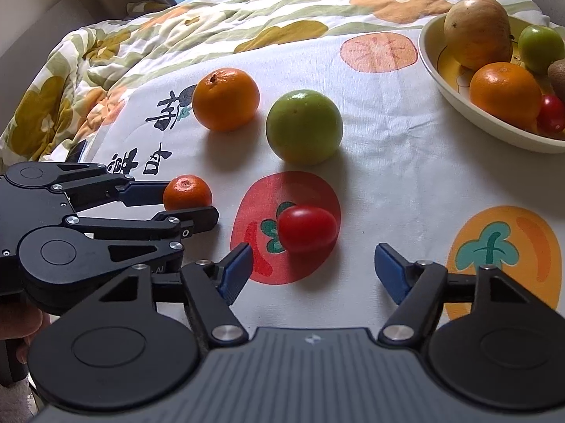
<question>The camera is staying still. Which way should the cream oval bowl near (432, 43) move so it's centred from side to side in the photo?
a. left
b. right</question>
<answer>a</answer>
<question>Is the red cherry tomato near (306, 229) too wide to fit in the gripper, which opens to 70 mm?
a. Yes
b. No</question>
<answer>b</answer>
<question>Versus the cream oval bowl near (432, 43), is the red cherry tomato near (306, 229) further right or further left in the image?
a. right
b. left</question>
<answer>b</answer>
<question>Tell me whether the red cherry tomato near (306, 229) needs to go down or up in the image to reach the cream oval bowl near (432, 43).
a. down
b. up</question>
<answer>b</answer>
